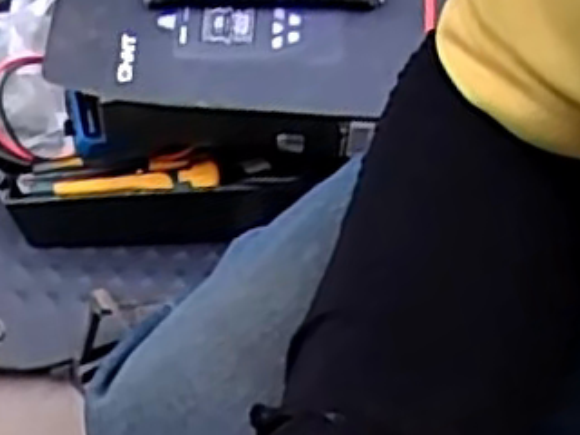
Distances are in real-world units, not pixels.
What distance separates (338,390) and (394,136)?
9.9 centimetres

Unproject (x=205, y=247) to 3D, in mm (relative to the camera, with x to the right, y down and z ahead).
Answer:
(-67, 24, 901)

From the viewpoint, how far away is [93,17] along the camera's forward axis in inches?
31.06

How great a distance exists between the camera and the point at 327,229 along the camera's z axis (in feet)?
1.41

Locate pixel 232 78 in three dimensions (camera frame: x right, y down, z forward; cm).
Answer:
(-3.9, -9.4, 76.7)

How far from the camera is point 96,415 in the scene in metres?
0.42

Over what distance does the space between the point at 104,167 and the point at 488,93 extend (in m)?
0.52

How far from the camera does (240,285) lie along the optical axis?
1.388 feet

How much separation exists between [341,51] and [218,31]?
8.6cm

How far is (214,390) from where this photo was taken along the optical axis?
0.39 m

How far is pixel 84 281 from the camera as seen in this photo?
890mm

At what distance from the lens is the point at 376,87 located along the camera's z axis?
769 mm

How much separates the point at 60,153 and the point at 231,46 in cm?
16.7

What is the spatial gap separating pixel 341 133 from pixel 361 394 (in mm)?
463

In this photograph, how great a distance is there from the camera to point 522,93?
355 mm

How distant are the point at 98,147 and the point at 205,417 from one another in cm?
45.7

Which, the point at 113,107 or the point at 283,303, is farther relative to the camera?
the point at 113,107

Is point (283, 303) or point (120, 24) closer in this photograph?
point (283, 303)

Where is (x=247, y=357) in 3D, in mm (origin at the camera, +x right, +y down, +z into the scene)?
(-15, 48, 390)

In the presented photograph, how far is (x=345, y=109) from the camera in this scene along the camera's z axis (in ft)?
2.51
